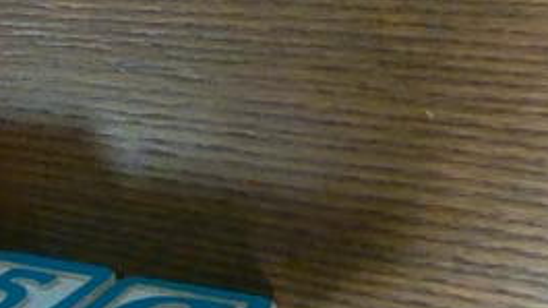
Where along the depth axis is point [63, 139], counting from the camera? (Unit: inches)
Roughly 5 inches
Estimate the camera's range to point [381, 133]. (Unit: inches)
Roughly 4 inches
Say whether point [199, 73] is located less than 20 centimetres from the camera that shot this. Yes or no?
Yes
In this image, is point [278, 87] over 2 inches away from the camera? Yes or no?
Yes
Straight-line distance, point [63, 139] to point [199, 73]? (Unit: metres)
Roughly 0.03 metres
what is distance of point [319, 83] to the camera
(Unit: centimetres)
Roughly 10 centimetres
